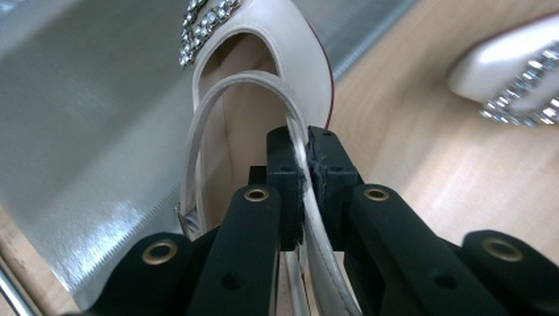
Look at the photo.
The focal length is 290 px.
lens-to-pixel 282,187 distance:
3.4 inches
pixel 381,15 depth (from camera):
9.0 inches
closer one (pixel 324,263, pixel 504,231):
pixel 324,263
